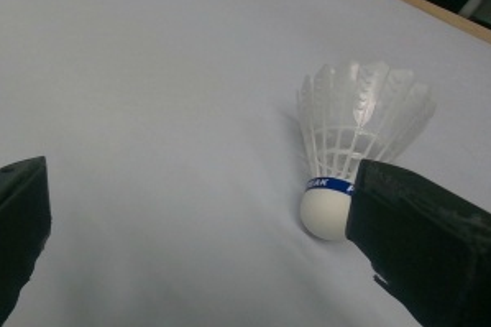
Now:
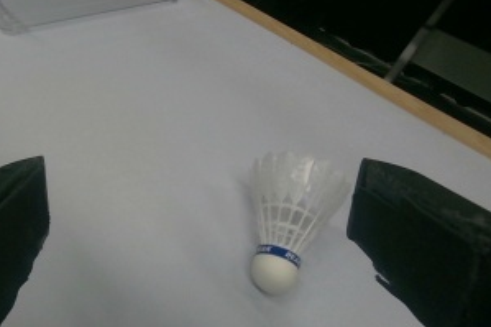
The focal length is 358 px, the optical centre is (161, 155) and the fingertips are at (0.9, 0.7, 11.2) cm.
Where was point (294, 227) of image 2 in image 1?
[359, 155]
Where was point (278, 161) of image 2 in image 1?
[337, 74]
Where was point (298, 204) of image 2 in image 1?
[364, 126]
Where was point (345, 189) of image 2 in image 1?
[428, 110]
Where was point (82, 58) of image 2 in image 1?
out of view
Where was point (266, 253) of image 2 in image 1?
[321, 188]
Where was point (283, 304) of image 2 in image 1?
[338, 251]
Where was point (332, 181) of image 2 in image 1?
[413, 96]
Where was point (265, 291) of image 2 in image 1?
[317, 236]
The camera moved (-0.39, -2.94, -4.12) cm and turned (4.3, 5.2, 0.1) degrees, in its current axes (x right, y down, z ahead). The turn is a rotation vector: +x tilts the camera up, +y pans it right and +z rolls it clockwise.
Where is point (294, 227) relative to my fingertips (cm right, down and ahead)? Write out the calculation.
In image 1: (359, 155)
Lens distortion: small
Without the rotation = (359, 155) rotated by (-4.3, -5.2, -0.1) degrees = (319, 181)
Disparity in y = 181 - 227 = -46 px
Pixels from centre = 181 - 155 = 26 px
Depth = (focal length * move down - pixels from centre * move ahead) / disparity = (358 * (-2.94) - 26 * (-4.12)) / (-46) = (-1052.52 - (-107.12)) / (-46) = -945.4 / (-46) = 20.6 cm
Right of the camera = (x - centre x) * depth / focal length = (294 - 161) * 20.6 / 358 = 7.7 cm
Down from the camera = (y - centre y) * depth / focal length = (227 - 155) * 20.6 / 358 = 4.1 cm
From the fingertips = (right, down, depth) - fingertips = (7.7, 4.1, 20.6) - (0.9, 0.7, 11.2) = (6.8, 3.4, 9.4) cm
Is that point where the fingertips would close? no
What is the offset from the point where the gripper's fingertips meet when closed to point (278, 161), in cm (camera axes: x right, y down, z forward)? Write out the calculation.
In image 1: (337, 74)
Lens distortion: small
Without the rotation = (337, 74) rotated by (-4.3, -5.2, -0.1) degrees = (296, 104)
Disparity in y = 104 - 161 = -57 px
Pixels from centre = 104 - 155 = -51 px
Depth = (focal length * move down - pixels from centre * move ahead) / disparity = (358 * (-2.94) - (-51) * (-4.12)) / (-57) = (-1052.52 - 210.12) / (-57) = -1262.64 / (-57) = 22.2 cm
Right of the camera = (x - centre x) * depth / focal length = (278 - 161) * 22.2 / 358 = 7.3 cm
Down from the camera = (y - centre y) * depth / focal length = (161 - 155) * 22.2 / 358 = 0.4 cm
From the fingertips = (right, down, depth) - fingertips = (7.3, 0.4, 22.2) - (0.9, 0.7, 11.2) = (6.4, -0.3, 11.0) cm
Is that point where the fingertips would close? no
